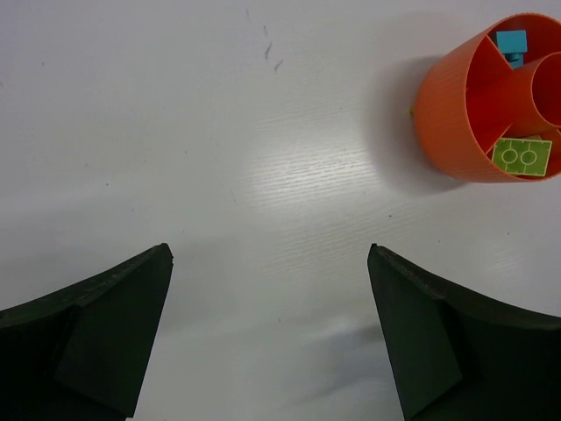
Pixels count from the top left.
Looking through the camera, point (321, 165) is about 36.0 centimetres away.
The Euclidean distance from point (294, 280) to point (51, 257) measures 22.8 centimetres.
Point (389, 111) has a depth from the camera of 37.6 centimetres.
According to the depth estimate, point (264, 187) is 34.7 centimetres from the camera.
